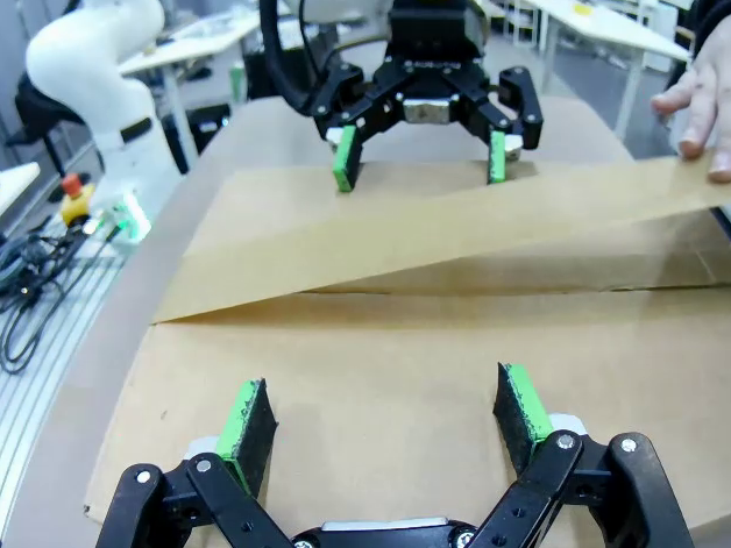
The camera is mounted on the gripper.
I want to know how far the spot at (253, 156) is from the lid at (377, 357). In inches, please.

~16.9 in.

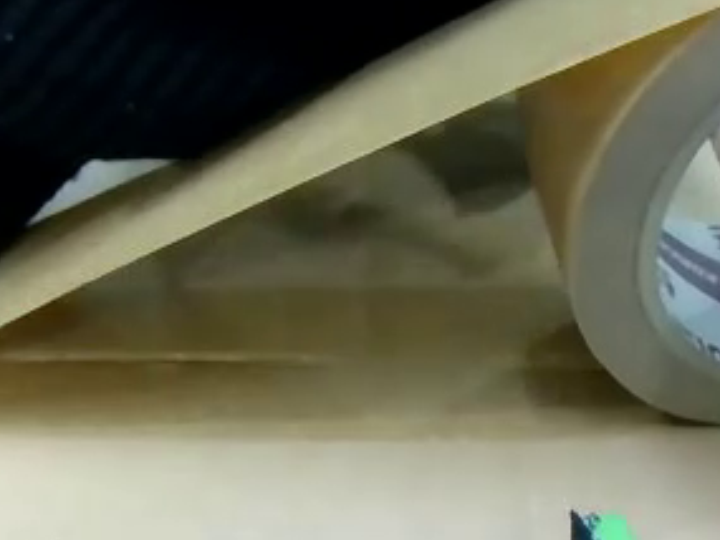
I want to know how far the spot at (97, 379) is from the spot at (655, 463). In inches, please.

~4.7 in.

